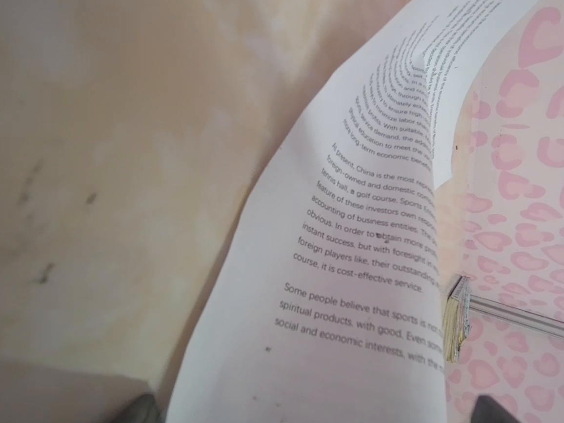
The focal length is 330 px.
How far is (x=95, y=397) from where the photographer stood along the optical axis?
0.084m

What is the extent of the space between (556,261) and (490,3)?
0.718 m

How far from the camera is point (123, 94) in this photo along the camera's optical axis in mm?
78

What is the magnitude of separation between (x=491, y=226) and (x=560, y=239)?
12.4 centimetres

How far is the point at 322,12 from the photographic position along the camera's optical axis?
0.132 metres

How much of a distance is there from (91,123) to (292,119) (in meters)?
0.071

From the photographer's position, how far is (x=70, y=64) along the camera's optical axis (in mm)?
70

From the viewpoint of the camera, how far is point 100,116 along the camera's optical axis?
75 millimetres

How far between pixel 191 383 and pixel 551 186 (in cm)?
65.2

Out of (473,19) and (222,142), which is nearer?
(222,142)

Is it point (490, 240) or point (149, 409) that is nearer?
point (149, 409)

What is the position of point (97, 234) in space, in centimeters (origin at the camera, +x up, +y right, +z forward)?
(-0.5, -4.1, 7.9)

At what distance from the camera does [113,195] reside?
80 millimetres

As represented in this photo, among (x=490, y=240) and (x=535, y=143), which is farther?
(x=490, y=240)

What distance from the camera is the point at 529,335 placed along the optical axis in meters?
0.822

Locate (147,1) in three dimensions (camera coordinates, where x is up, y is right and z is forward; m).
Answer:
(0.044, -0.030, 0.079)

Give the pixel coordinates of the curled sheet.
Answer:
[337,289]

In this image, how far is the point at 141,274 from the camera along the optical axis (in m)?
0.089
